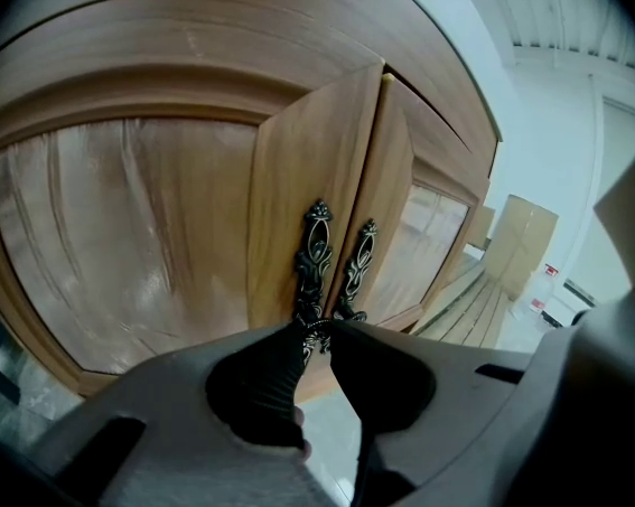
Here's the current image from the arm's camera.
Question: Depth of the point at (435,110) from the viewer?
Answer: ~8.6 cm.

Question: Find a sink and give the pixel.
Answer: No sink visible.

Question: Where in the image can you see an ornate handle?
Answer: (316,253)

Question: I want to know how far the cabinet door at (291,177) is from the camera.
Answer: ~7.8 cm.

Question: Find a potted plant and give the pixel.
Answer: No potted plant visible.

